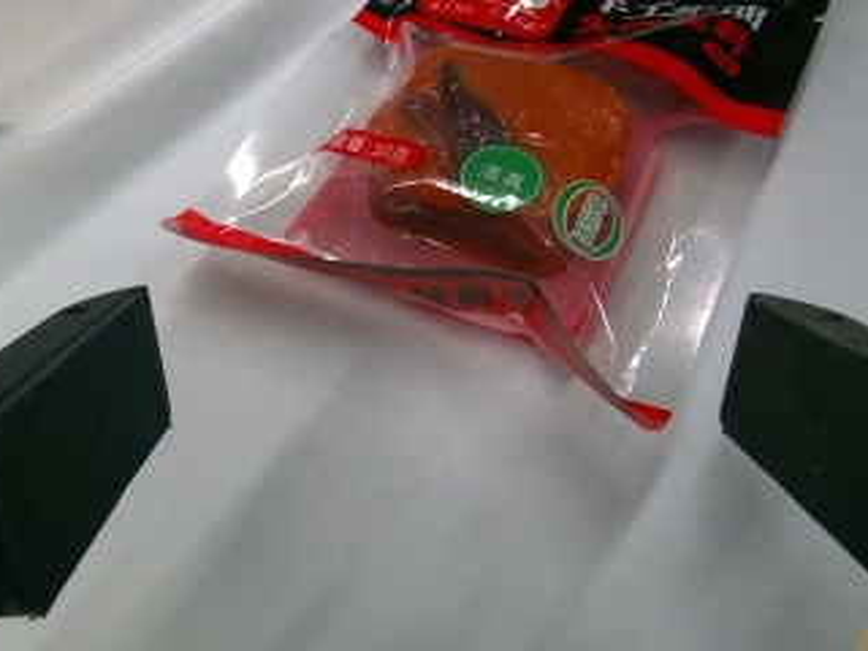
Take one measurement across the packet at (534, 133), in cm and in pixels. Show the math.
Physical size ≈ 12.7 cm
Edge pixels: (320, 48), (741, 216)
Size in the image = √((741 - 320)² + (216 - 48)²) = 453 px
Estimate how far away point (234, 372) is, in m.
0.13
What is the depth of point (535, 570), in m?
0.11
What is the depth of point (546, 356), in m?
0.13
